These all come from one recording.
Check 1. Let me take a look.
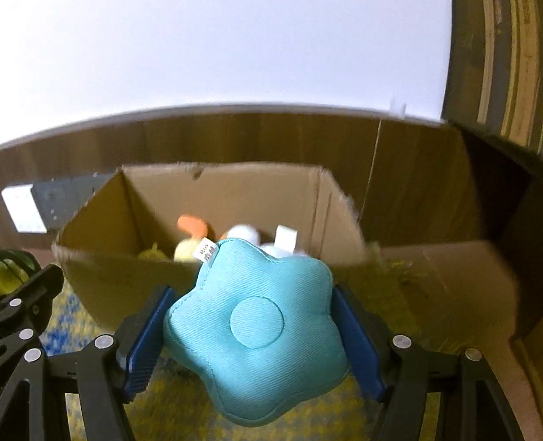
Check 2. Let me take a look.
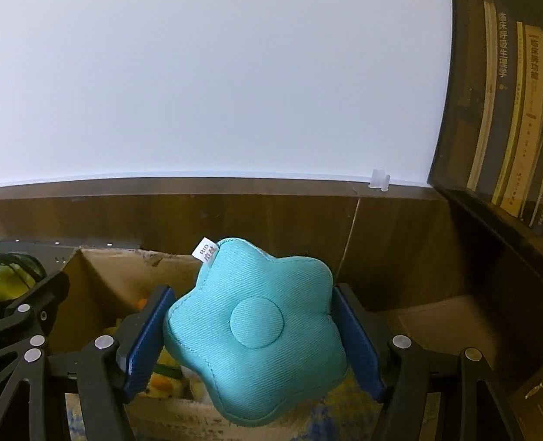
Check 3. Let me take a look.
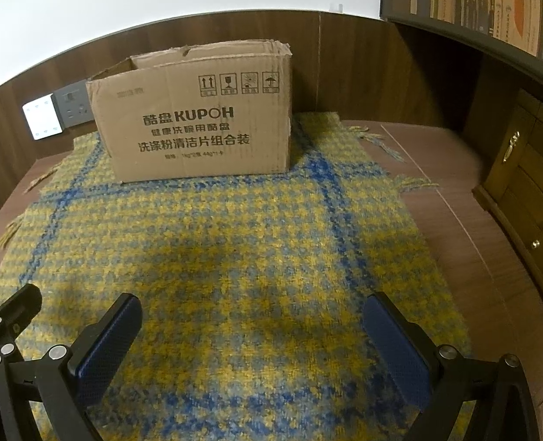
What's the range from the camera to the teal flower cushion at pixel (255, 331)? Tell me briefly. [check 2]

It's 9.1cm away.

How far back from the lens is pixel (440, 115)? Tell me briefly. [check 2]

Maybe 29.4cm.

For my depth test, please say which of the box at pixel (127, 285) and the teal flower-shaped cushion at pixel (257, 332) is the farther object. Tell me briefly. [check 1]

The farther one is the box.

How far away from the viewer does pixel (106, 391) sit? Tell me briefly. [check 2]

The depth is 4.9cm.

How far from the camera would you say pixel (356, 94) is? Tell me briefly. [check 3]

44.8cm.

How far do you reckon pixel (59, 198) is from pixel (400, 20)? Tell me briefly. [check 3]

The distance is about 62.8cm.

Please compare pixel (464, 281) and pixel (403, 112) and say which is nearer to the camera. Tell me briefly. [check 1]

Pixel (403, 112), it seems.

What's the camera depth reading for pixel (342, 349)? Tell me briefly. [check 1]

It's roughly 9.2cm from the lens.

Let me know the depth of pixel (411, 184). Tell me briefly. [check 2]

It's 33.0cm away.

